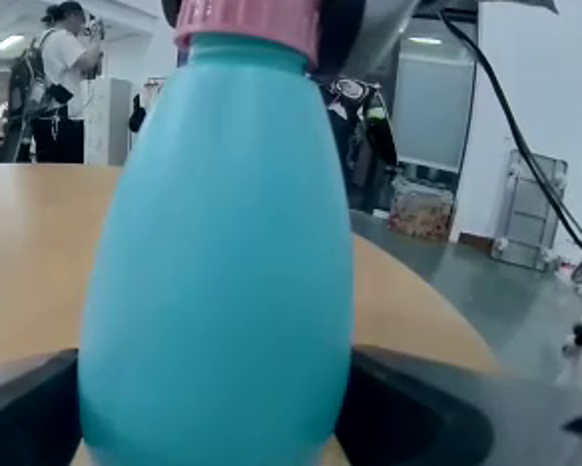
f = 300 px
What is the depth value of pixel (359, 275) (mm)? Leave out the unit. 299
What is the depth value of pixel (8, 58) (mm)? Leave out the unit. 3109
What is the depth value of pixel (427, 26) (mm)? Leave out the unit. 3526
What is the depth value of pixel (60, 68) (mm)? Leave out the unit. 1103
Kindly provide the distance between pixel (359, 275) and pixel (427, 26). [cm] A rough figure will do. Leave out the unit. 459
